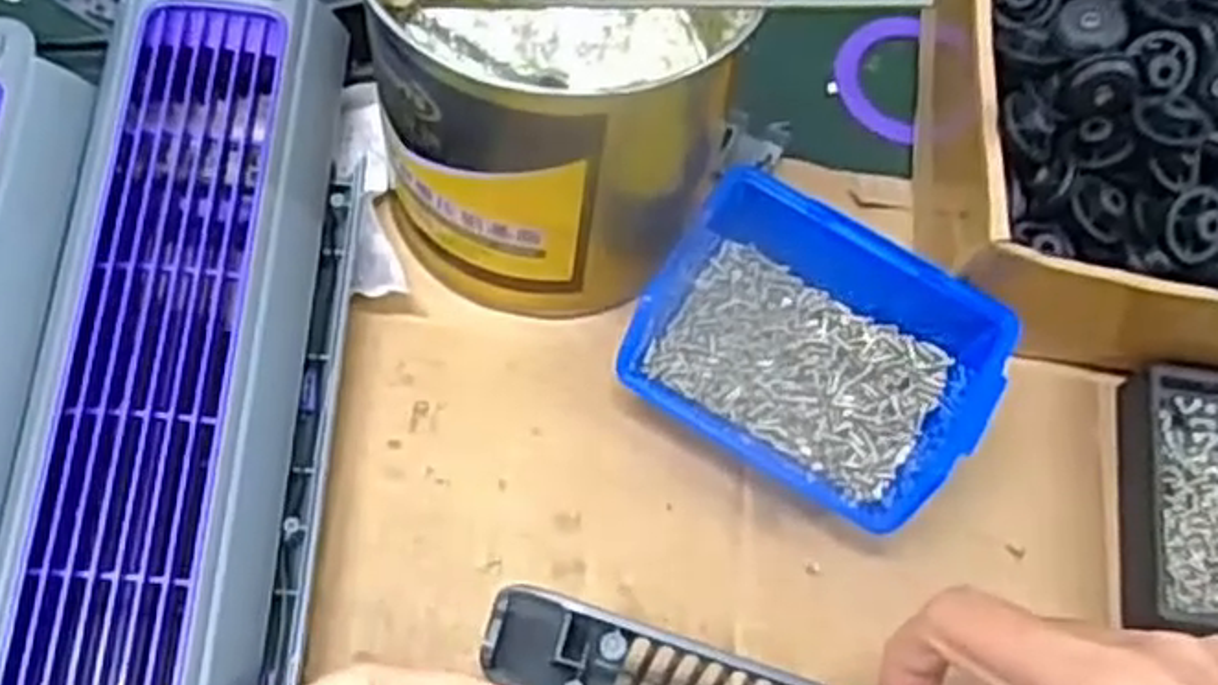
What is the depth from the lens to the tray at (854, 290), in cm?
40.3
